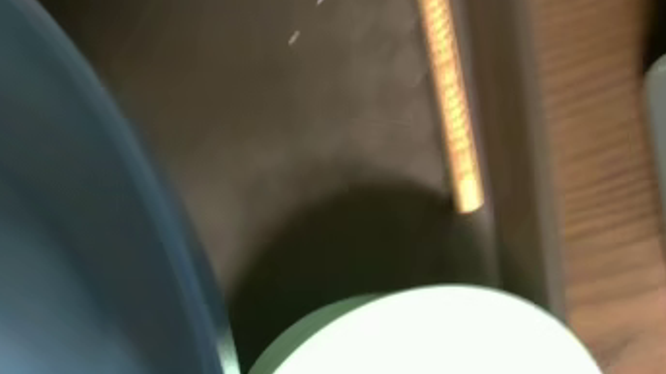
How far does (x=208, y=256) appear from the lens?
19.7cm

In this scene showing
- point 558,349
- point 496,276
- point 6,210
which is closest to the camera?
point 6,210

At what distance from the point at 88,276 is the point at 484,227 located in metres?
0.156

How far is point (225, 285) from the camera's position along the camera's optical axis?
198 millimetres

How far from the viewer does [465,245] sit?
0.740 feet

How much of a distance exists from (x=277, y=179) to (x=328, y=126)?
0.024m

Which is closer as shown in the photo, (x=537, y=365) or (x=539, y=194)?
(x=537, y=365)

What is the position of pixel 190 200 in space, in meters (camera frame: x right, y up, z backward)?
(-0.045, -0.004, -0.194)

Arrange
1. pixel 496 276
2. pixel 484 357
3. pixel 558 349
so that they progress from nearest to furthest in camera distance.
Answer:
pixel 558 349 → pixel 484 357 → pixel 496 276

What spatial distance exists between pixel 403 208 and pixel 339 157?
0.092ft

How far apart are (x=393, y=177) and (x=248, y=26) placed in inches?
2.70

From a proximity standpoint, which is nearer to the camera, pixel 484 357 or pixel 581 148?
pixel 484 357

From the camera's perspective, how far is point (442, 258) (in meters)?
0.223

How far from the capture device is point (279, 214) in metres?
0.203

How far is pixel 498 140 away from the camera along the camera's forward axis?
22.7 cm

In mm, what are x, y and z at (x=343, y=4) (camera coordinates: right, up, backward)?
(2, 58, -209)

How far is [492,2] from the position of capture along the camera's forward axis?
22.4cm

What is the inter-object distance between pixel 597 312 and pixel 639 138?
0.214 feet

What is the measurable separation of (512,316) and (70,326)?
12.4 cm

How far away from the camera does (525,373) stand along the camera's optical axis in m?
0.204

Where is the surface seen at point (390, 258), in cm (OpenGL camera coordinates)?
(1.8, -2.4, -21.7)

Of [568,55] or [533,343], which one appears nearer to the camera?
[533,343]

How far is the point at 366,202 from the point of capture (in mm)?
213
